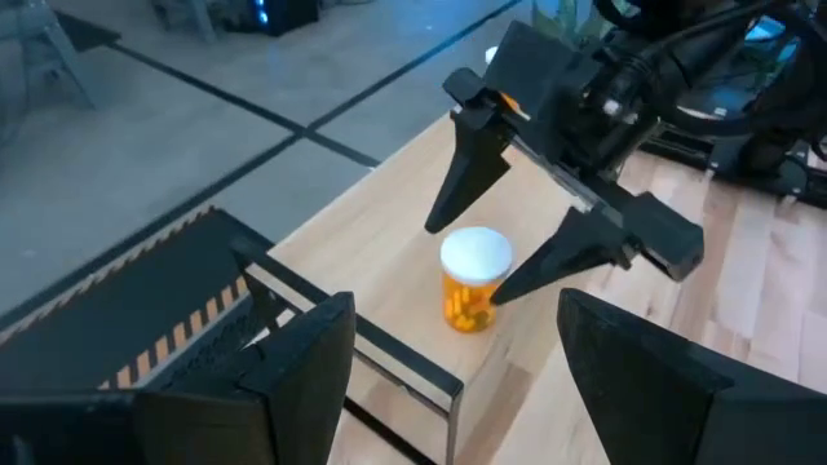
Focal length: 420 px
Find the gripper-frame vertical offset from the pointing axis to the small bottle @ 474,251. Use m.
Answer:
0.044 down
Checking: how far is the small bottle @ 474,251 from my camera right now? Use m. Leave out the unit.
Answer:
0.265
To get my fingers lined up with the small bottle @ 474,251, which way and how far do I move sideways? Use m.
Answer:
0.025 right
